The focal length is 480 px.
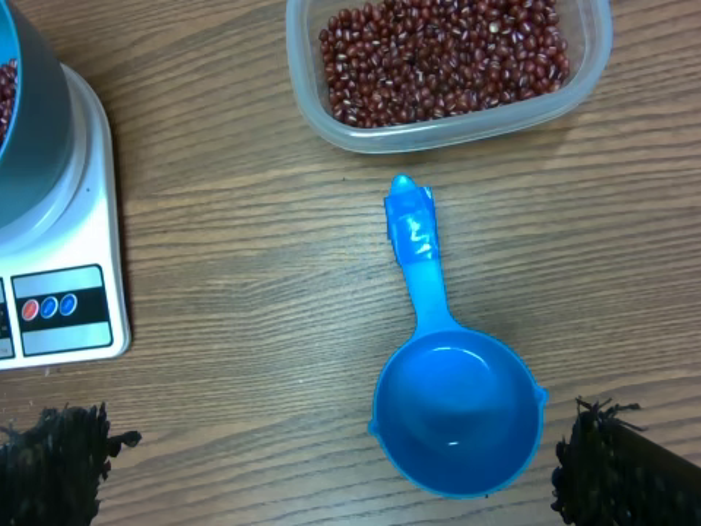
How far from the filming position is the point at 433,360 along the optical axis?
0.931 feet

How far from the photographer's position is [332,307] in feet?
1.020

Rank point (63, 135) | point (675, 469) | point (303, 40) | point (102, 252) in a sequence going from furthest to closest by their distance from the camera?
point (102, 252) → point (63, 135) → point (303, 40) → point (675, 469)

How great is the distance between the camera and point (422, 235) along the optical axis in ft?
0.831

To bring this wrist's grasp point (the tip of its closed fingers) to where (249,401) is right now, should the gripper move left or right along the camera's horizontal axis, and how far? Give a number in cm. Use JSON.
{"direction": "left", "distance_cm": 6.5}

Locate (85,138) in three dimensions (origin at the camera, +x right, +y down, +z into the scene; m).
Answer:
(-0.174, -0.082, 0.306)

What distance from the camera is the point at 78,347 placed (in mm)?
313

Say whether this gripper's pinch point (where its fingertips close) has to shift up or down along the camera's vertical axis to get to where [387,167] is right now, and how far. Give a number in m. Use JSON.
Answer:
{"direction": "up", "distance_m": 0.098}

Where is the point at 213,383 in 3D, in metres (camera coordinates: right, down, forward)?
(-0.092, 0.081, 0.316)

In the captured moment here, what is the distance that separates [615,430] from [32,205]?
32.4 cm

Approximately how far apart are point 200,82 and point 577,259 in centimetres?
28.0

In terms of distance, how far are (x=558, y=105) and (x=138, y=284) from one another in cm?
28.3

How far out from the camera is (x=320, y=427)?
306 millimetres

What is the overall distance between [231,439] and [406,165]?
21.4 centimetres

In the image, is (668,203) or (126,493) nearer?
(668,203)

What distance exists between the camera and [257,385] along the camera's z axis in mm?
312

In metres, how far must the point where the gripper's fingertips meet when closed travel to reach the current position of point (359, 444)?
0.223

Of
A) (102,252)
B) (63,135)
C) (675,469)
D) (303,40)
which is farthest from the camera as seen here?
(102,252)

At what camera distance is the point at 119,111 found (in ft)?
1.112

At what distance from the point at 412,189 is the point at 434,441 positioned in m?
0.148

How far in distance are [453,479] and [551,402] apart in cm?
8.4

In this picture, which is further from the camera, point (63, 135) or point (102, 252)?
point (102, 252)

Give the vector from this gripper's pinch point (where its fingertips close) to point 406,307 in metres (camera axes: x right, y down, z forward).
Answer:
(0.038, -0.006, 0.211)

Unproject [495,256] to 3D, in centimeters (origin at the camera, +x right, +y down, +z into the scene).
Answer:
(9.2, -0.4, 30.2)

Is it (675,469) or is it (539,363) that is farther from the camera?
(539,363)

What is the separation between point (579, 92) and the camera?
0.232 m

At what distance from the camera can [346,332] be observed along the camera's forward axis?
0.309m
